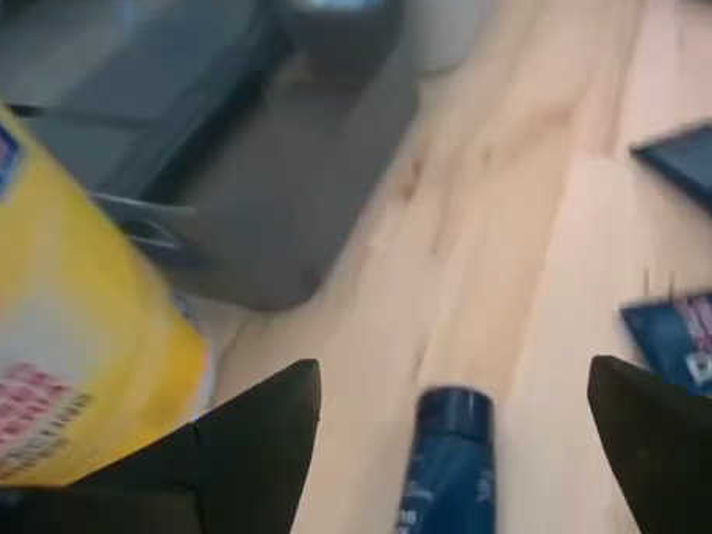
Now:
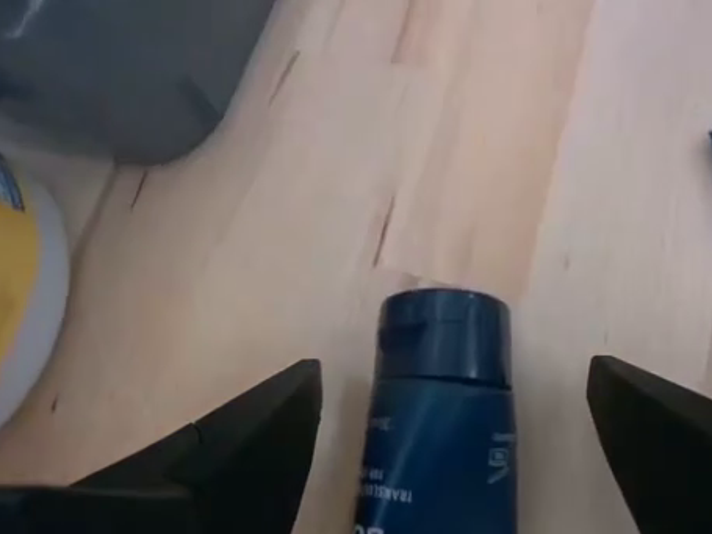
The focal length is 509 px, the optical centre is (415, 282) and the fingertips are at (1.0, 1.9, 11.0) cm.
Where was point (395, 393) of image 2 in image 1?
[426, 441]
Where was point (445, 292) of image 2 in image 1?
[457, 390]
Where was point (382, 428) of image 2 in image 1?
[418, 460]
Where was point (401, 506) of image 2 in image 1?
[426, 501]
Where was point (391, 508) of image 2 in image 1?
[421, 501]
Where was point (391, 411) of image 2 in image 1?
[424, 450]
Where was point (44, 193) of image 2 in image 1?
[207, 328]
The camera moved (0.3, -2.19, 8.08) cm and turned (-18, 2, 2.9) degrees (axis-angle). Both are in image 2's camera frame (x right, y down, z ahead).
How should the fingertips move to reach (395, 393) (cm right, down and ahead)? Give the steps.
Match in image 1: (426, 441)
Lens distortion: small
Corrected for the turn = (426, 441) rotated by (18, -2, -2.9) degrees = (412, 276)
Disparity in y = 276 - 393 = -117 px
Pixels from centre = 276 - 282 = -6 px
Depth = (focal length · move down - pixels from centre · move ahead) / disparity = (509 · (-2.19) - (-6) · 8.08) / (-117) = (-1114.71 - (-48.48)) / (-117) = -1066.23 / (-117) = 9.1 cm
Right of the camera = (x - centre x) · depth / focal length = (395 - 415) · 9.1 / 509 = -0.4 cm
Down from the camera = (y - centre y) · depth / focal length = (393 - 282) · 9.1 / 509 = 2.0 cm
From the fingertips = (right, down, depth) - fingertips = (-0.4, 2.0, 9.1) - (1.0, 1.9, 11.0) = (-1.4, 0.1, -1.9) cm
Between the fingers? yes
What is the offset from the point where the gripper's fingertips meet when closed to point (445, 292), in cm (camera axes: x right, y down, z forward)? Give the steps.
Match in image 1: (457, 390)
Lens distortion: small
Corrected for the turn = (457, 390) rotated by (18, -2, -2.9) degrees = (440, 227)
Disparity in y = 227 - 292 = -65 px
Pixels from centre = 227 - 282 = -55 px
Depth = (focal length · move down - pixels from centre · move ahead) / disparity = (509 · (-2.19) - (-55) · 8.08) / (-65) = (-1114.71 - (-444.4)) / (-65) = -670.31 / (-65) = 10.3 cm
Right of the camera = (x - centre x) · depth / focal length = (445 - 415) · 10.3 / 509 = 0.6 cm
Down from the camera = (y - centre y) · depth / focal length = (292 - 282) · 10.3 / 509 = 0.2 cm
From the fingertips = (right, down, depth) - fingertips = (0.6, 0.2, 10.3) - (1.0, 1.9, 11.0) = (-0.4, -1.7, -0.7) cm
Between the fingers? no
